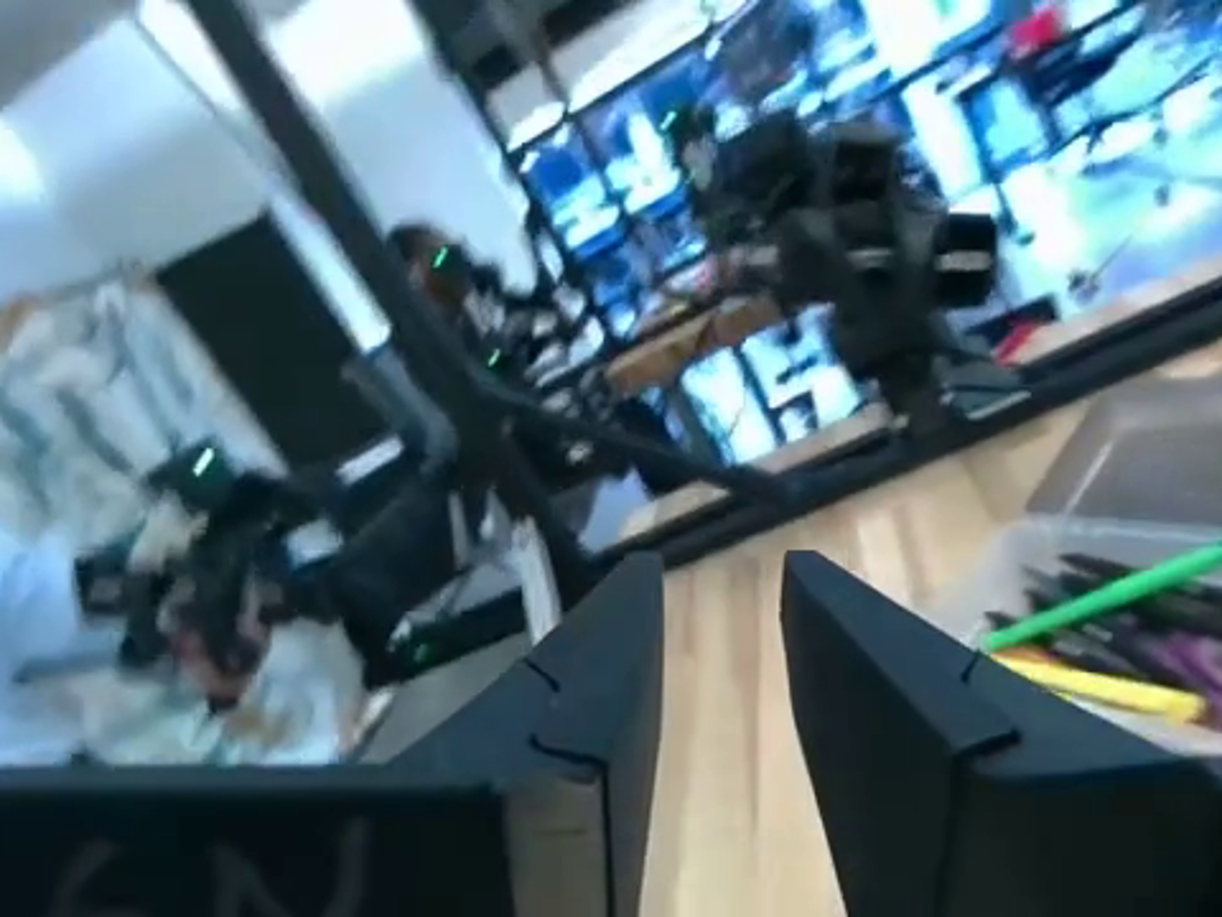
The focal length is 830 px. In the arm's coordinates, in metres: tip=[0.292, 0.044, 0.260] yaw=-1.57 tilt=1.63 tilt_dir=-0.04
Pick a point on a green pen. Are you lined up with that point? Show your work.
Green pen: at (1200, 561)
Spot straight below the gripper: below the image
Gap right in the image ≈ 0.164 m
Gap up in the image ≈ 0.283 m
Image right, in the arm's axes = (cos(yaw), sin(yaw)) = (cos(-1.57), sin(-1.57)) = (0.001, -1.000)
Image up, in the arm's axes = (-sin(yaw), cos(yaw)) = (1.000, 0.001)
Move = gap right · image right + gap up · image up = 0.164 · (0.001, -1.000) + 0.283 · (1.000, 0.001) = (0.283, -0.164) m
Goal = tip + move = (0.292, 0.044) + (0.283, -0.164) = (0.575, -0.120) m
Length of the move = √(0.283² + (-0.164)²) = 0.327 m
Lined up (within 0.02 m)? 0.327 ≥ 0.02, so no
